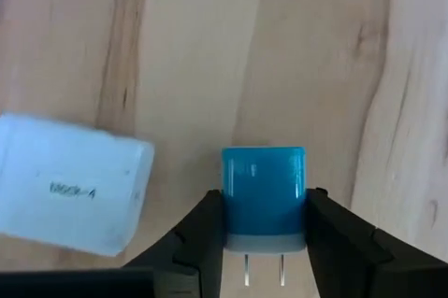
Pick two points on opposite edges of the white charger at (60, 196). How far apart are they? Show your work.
Physical size ≈ 3.9 cm
Edge pixels: (50, 244), (76, 124)
Apparent size = √((76 - 50)² + (244 - 124)²) = 123 px
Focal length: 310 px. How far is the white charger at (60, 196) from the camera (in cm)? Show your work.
Depth = focal length × physical size / apparent size = 310 × 3.9 / 123 = 9.8 cm
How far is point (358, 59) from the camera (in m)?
0.130
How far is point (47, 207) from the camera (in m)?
0.094
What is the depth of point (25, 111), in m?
0.118
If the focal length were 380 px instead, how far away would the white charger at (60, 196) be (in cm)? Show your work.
Depth = focal length × physical size / apparent size = 380 × 3.9 / 123 = 12.0 cm
